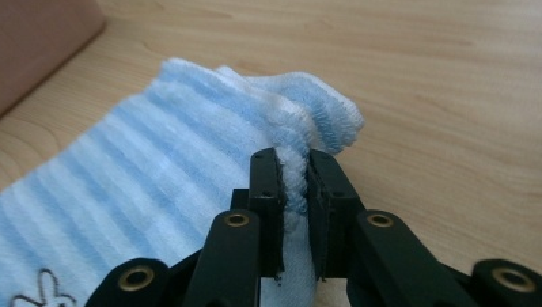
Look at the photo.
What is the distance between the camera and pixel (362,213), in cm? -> approximately 7.2 cm
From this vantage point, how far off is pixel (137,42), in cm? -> approximately 23.8 cm
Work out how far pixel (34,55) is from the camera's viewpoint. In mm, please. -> approximately 209 mm
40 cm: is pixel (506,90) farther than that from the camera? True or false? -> false
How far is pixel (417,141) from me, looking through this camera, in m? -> approximately 0.152 m
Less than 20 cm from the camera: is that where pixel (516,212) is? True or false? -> true
